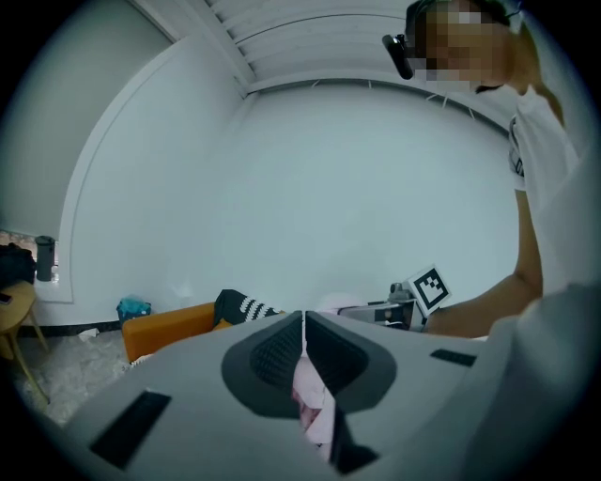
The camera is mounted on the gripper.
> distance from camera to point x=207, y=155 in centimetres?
113.2
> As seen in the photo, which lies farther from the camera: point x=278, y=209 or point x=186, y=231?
point x=186, y=231
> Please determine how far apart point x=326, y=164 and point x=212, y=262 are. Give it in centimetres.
110.3
